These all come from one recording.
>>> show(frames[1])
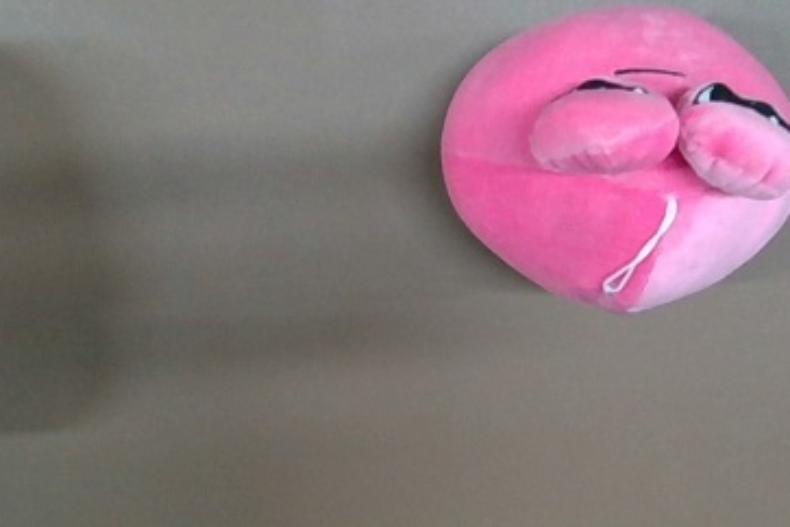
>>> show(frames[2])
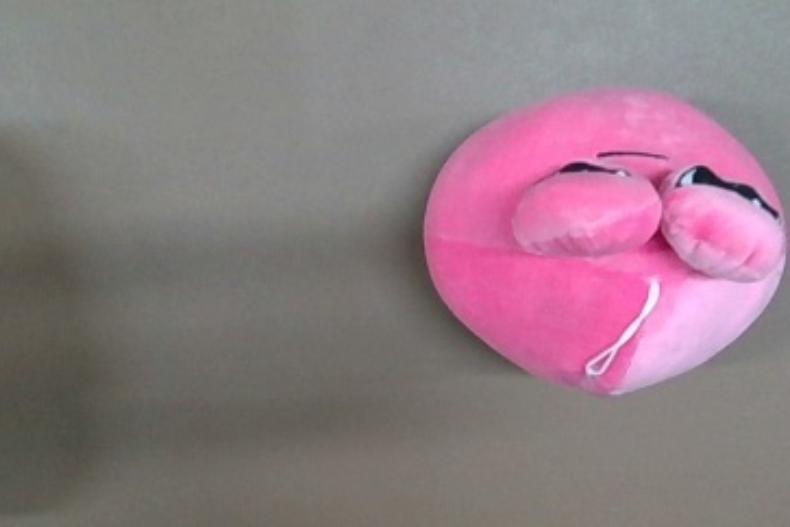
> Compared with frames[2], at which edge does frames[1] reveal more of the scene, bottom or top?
bottom
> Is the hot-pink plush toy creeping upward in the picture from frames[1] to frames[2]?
no
